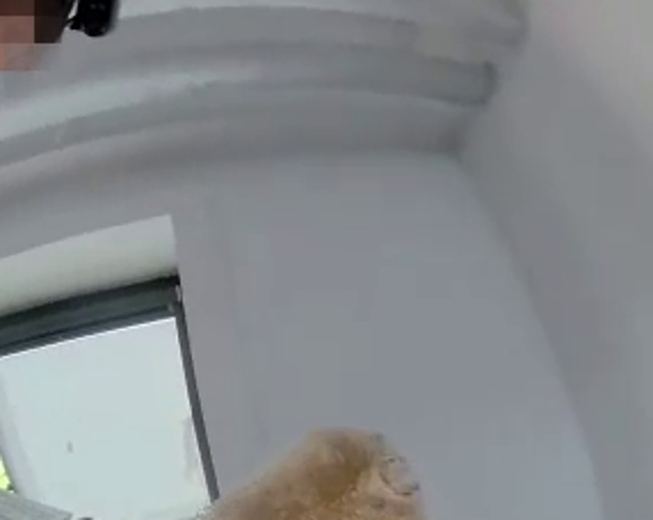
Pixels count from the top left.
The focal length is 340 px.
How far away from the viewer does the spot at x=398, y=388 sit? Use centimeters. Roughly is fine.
83 cm

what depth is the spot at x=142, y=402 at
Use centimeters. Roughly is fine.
110 cm

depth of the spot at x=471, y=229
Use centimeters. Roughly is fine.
115 cm

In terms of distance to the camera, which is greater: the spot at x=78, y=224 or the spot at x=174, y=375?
the spot at x=174, y=375

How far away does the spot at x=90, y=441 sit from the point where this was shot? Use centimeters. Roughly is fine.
101 cm

